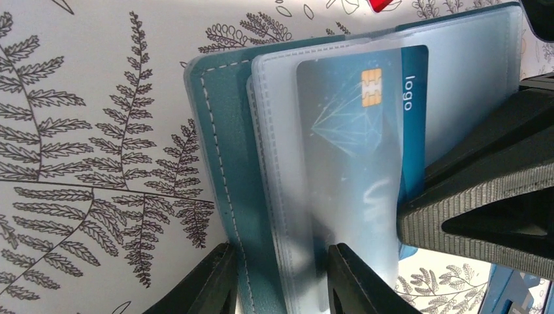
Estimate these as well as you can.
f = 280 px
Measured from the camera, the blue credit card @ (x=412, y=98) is 9.8 centimetres away.
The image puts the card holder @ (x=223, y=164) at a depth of 8.6 centimetres.
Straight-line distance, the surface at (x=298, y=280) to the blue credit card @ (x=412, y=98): 7.4 centimetres.
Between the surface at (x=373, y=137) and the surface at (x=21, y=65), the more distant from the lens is the surface at (x=373, y=137).
